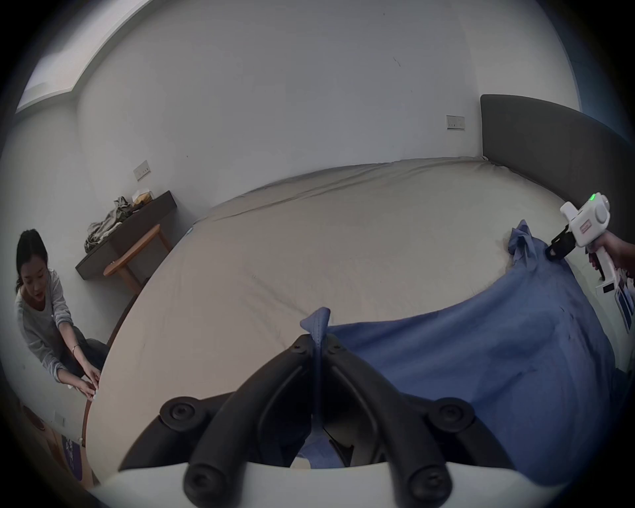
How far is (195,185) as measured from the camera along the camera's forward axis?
1.023 metres

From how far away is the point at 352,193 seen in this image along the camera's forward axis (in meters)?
0.705

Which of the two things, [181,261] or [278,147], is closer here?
[181,261]

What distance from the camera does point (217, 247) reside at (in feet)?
1.989

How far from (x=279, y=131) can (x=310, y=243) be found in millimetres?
795

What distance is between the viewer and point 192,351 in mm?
289

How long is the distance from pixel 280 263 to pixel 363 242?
0.205 meters

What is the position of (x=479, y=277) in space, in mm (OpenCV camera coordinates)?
(313, 45, 275)

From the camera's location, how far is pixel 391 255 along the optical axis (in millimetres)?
385

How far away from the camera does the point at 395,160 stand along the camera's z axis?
1013mm

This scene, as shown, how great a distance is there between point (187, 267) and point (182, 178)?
2.709 ft

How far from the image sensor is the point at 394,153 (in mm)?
989

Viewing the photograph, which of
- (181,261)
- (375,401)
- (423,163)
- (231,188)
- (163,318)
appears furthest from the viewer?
(231,188)

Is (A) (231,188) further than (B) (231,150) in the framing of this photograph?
Yes

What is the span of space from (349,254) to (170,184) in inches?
52.10

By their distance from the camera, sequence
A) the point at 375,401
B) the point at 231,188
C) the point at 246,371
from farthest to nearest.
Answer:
the point at 231,188
the point at 246,371
the point at 375,401

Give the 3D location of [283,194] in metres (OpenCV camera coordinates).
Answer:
(-0.162, -0.286, 0.860)

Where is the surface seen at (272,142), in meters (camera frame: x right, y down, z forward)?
(-0.257, -0.637, 0.927)

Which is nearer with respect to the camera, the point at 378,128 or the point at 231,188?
the point at 378,128

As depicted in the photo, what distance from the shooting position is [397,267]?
1.168 feet

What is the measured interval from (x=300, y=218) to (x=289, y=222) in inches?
1.57

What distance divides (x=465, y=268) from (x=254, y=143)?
1.123 metres

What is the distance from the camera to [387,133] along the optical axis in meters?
0.914
